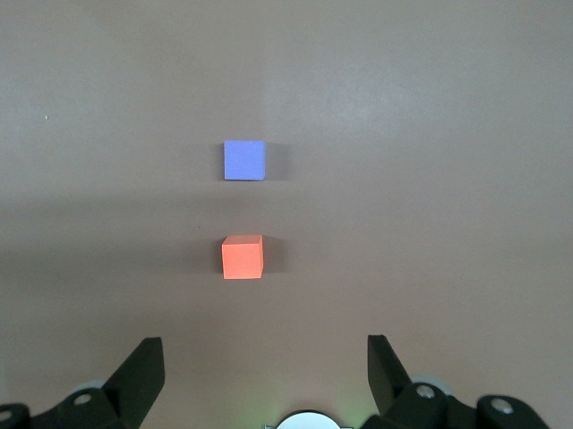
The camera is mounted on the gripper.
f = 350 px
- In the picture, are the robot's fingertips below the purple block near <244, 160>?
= yes
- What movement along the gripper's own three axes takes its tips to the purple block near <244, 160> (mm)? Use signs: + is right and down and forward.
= (-53, -102, 386)
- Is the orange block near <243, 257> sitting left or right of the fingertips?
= left
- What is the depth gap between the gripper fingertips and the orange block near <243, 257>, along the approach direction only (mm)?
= 403
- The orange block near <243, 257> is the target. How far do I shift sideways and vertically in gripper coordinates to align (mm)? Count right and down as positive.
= (-60, 56)
